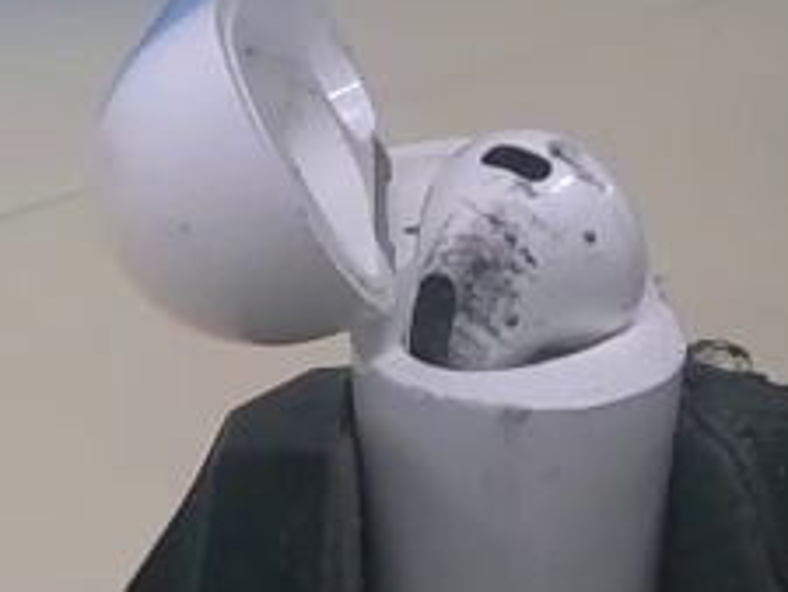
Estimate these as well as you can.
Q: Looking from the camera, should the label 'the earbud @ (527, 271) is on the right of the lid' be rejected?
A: no
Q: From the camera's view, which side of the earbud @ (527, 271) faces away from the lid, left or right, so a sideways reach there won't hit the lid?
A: right
